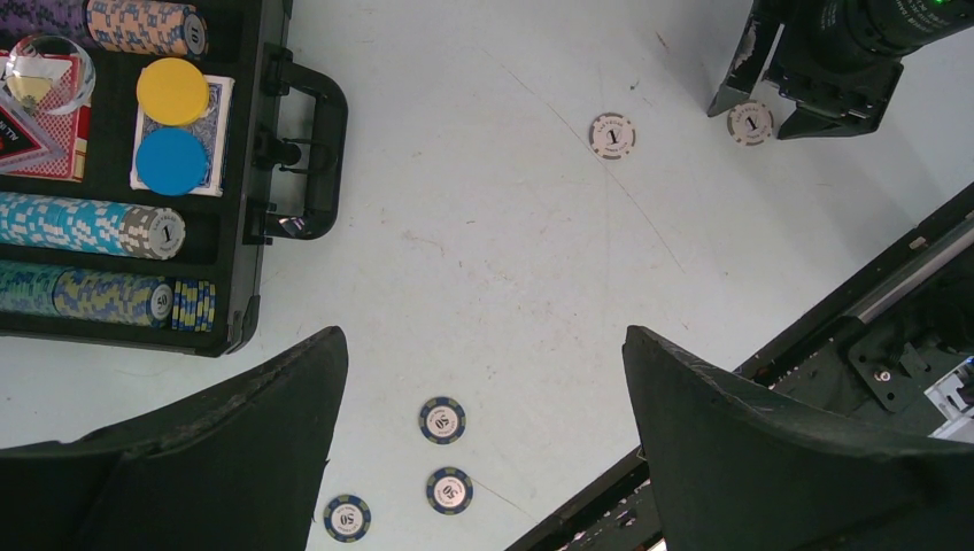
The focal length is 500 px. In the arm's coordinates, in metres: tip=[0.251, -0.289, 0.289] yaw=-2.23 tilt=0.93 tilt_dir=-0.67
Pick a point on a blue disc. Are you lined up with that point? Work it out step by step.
Blue disc: at (170, 157)
Where the gripper would land, going straight down: (481, 312)
Error right in the picture ≈ -0.230 m
Error up in the picture ≈ 0.115 m
Picture right, in the arm's axes = (cos(yaw), sin(yaw)) = (cos(-2.23), sin(-2.23)) = (-0.612, -0.790)
Picture up, in the arm's axes = (-sin(yaw), cos(yaw)) = (0.790, -0.612)
Move = error right × picture right + error up × picture up = -0.230 × (-0.612, -0.790) + 0.115 × (0.790, -0.612) = (0.232, 0.111) m
Target = tip + move = (0.251, -0.289) + (0.232, 0.111) = (0.483, -0.178) m
Distance to move = √(0.232² + 0.111²) = 0.257 m
Lined up (within 0.02 m)? 0.257 ≥ 0.02, so no
